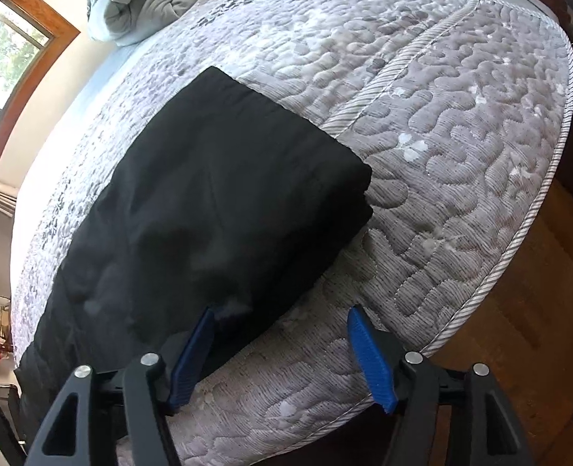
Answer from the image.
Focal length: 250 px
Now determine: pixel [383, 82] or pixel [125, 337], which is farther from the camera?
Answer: pixel [383, 82]
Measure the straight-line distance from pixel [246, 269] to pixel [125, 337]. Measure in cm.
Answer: around 11.8 centimetres
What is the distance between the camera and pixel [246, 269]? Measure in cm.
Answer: around 12.1 centimetres
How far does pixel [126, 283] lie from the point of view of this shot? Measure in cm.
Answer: around 15.5 centimetres
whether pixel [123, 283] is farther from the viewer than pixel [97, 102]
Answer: no
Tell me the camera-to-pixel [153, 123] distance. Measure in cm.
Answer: around 19.1 centimetres
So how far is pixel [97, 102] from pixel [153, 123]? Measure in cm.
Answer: around 69.5 centimetres
